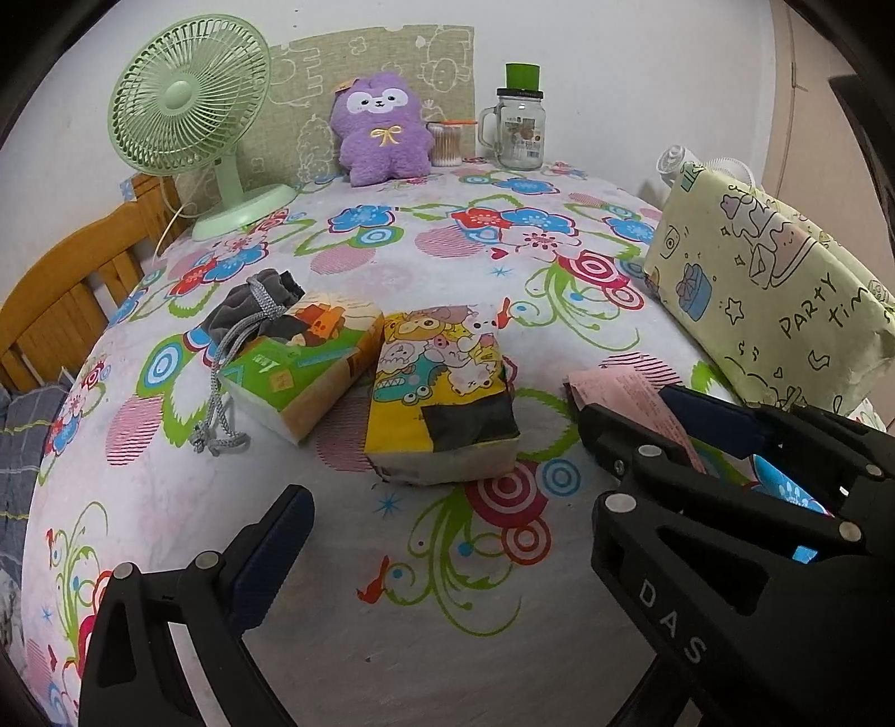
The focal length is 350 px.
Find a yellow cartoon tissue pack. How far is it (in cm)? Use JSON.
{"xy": [442, 392], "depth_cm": 12.3}
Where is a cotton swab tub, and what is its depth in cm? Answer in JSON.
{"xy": [445, 146], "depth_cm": 46.0}
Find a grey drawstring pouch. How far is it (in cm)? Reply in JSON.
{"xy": [252, 314], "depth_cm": 15.9}
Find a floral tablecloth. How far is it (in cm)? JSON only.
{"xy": [448, 246], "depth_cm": 25.7}
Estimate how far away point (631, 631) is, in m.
0.083
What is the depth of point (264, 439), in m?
0.140
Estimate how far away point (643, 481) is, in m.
0.076
